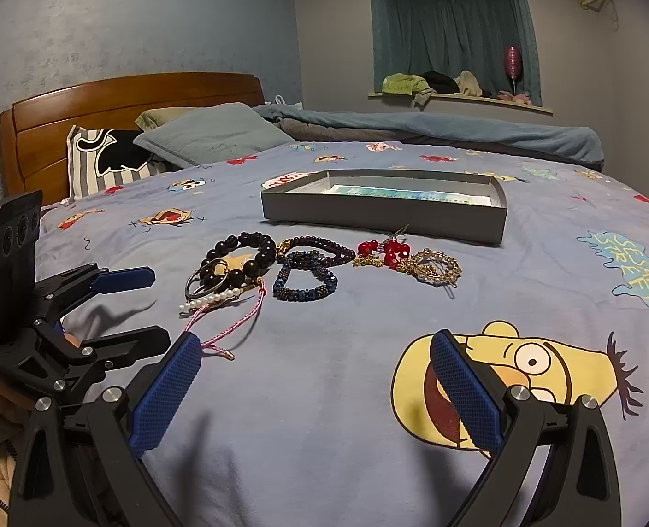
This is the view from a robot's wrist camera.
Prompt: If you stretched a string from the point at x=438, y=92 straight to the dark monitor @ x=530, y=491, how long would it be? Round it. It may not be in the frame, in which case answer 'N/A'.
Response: N/A

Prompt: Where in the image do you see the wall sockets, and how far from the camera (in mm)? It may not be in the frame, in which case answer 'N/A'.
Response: N/A

